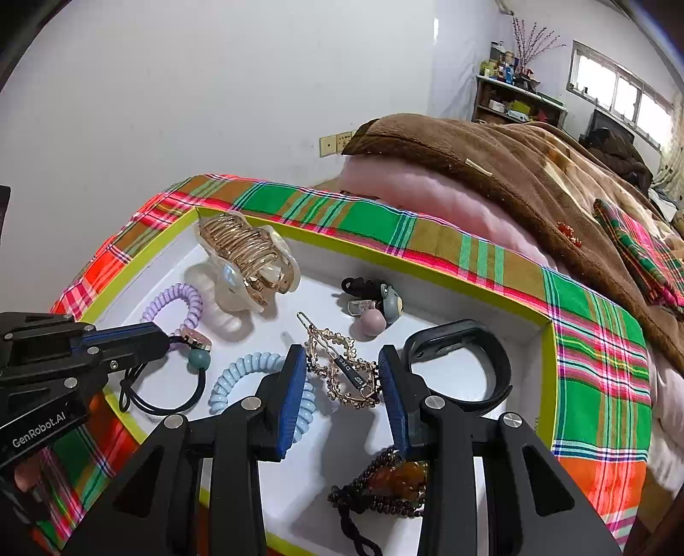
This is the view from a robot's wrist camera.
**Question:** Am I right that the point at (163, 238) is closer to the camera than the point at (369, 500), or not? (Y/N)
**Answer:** N

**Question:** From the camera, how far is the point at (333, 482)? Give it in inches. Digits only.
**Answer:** 3.8

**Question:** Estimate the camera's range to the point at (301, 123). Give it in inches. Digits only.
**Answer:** 33.9

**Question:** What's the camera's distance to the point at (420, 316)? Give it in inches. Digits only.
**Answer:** 6.1

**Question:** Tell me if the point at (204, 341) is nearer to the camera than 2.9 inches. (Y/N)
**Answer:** N

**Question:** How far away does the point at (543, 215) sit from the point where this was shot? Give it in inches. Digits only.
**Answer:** 11.0

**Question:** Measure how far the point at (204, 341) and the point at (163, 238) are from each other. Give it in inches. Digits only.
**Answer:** 3.9

